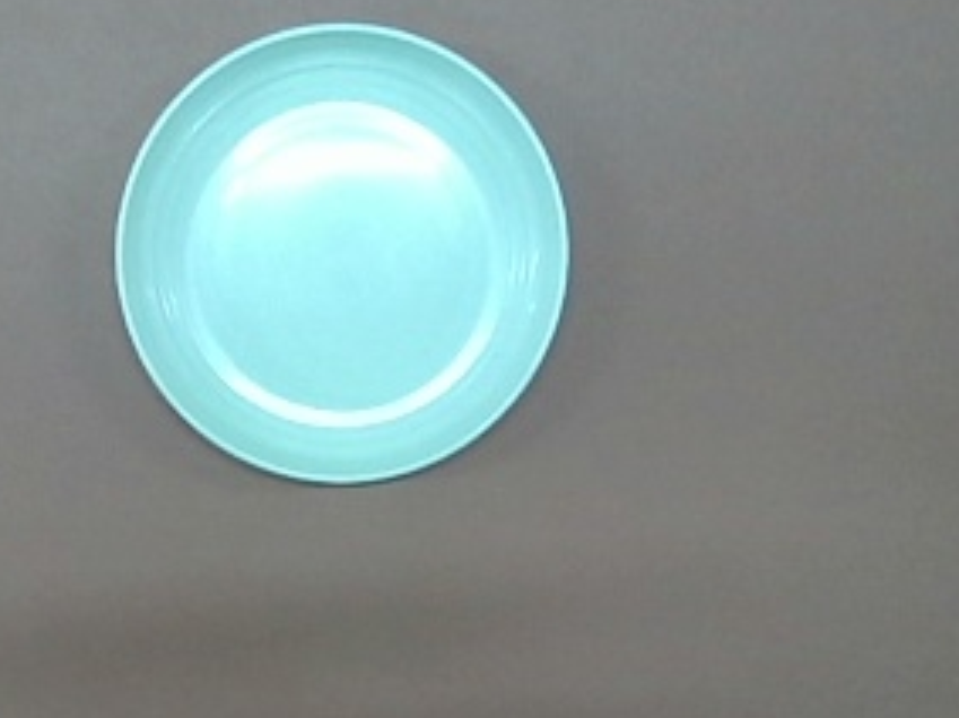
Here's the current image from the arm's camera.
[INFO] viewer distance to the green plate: 59 cm
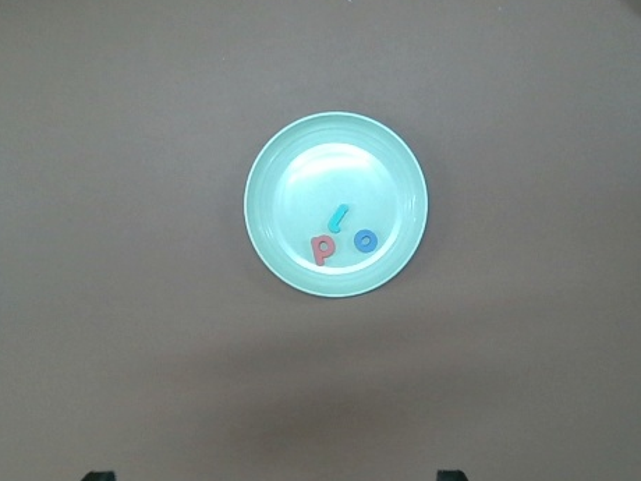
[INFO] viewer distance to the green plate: 60 cm
